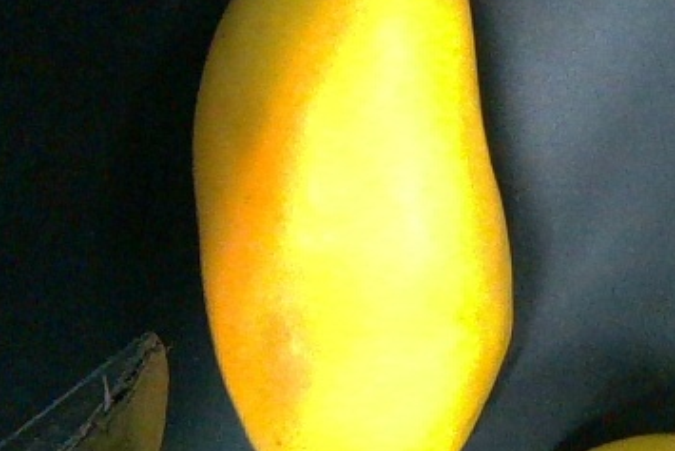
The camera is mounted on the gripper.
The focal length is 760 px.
### Should you shift left or right to be lined up with the mango near (352,198)?
Should be left.

### Along the line the hand is pointing, how far ahead of the fingertips does the mango near (352,198) lie?
That'd be 42mm.

